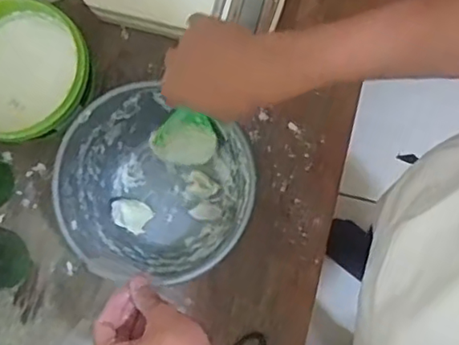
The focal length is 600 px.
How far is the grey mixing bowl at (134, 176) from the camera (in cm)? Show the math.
Edges: (51, 182), (256, 182)
True size ≈ 21.9 cm
Size in the image = 256 − 51 = 205 px
Depth = focal length × true size ÷ size in the image = 600 × 21.9 ÷ 205 = 64.1 cm
